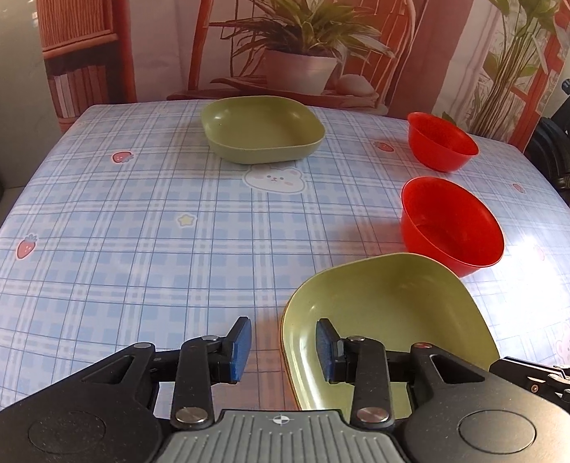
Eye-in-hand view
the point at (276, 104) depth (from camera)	408 mm
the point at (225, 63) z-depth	503 mm
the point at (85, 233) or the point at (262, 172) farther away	the point at (262, 172)
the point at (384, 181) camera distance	355 mm
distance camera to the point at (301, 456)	46 mm
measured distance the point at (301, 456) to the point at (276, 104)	424 mm
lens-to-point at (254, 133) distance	387 mm
